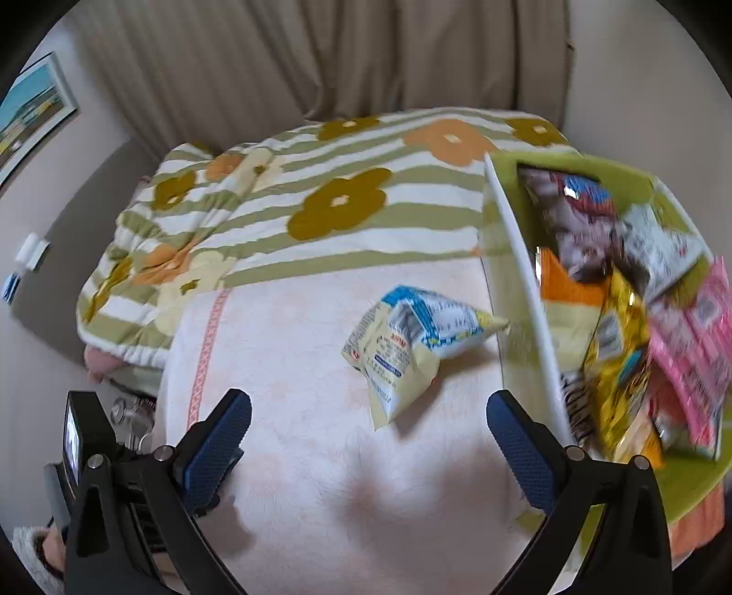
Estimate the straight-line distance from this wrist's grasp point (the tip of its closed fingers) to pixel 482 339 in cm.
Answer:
10.2

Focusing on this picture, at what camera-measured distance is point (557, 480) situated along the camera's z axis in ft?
0.17

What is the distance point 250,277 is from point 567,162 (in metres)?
0.60

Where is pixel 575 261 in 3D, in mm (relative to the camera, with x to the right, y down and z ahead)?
(161, -39, 169)

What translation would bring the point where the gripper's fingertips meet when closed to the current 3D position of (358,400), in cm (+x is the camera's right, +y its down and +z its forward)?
(-0.8, 4.5, 12.1)

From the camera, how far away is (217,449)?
3.03 inches

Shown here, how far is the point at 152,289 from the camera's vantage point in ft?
2.06

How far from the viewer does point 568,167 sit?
0.20 m

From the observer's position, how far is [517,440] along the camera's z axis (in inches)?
3.13

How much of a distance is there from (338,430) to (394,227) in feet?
1.37

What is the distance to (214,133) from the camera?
106.3 centimetres

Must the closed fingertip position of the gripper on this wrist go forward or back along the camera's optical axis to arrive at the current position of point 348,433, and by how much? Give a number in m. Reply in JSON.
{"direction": "forward", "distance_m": 0.107}

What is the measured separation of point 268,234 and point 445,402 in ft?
2.00

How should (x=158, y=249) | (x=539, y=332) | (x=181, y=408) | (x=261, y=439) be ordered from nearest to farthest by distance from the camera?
(x=539, y=332) → (x=261, y=439) → (x=181, y=408) → (x=158, y=249)

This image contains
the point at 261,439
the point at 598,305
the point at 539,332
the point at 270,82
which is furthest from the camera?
the point at 270,82

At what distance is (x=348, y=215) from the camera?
24.07 inches

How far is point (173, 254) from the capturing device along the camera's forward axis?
28.08 inches

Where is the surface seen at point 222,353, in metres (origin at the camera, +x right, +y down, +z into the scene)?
(-0.175, 0.051, 0.307)

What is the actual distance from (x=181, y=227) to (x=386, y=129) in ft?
2.51

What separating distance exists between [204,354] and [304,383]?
151 millimetres

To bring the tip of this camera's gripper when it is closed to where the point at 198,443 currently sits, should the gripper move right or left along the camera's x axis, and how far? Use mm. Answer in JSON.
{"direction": "left", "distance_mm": 54}

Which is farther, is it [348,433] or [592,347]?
[348,433]

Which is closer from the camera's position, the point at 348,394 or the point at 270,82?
the point at 348,394

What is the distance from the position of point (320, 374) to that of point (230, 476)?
0.499 feet

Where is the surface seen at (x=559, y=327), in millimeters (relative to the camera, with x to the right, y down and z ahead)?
(139, 11, 167)

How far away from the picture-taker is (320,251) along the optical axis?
567 millimetres
